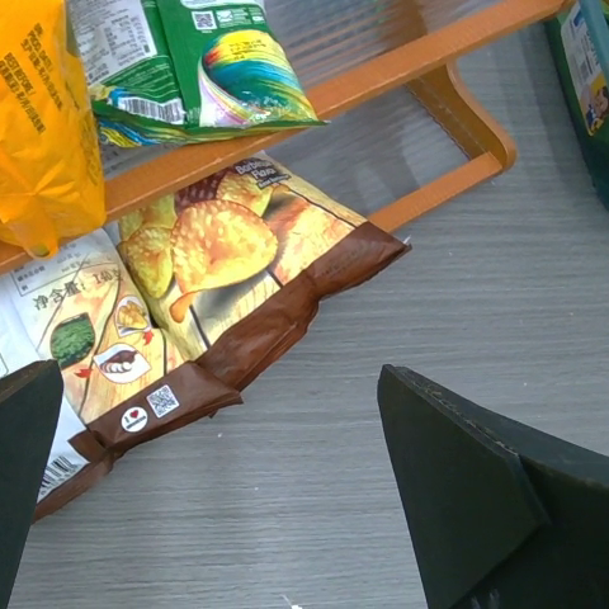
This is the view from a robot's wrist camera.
1. For the gripper to distance itself from the green packet, does it need to move left or right?
right
2. Say the brown crisp pack slides left. Does it end up farther from the gripper?
yes
3. Down or up in the picture: which way must the green packet go to end up at the brown crisp pack?
down
